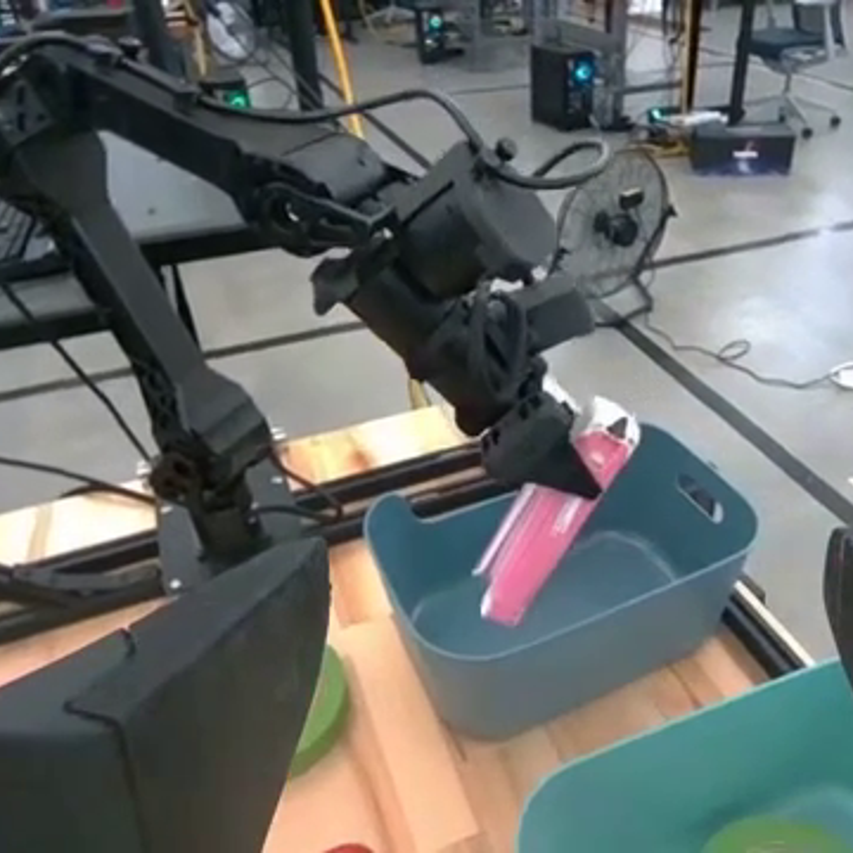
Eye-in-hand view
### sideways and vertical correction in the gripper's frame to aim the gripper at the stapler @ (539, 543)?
Right 1 cm, down 20 cm.

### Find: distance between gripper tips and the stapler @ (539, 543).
42 cm.

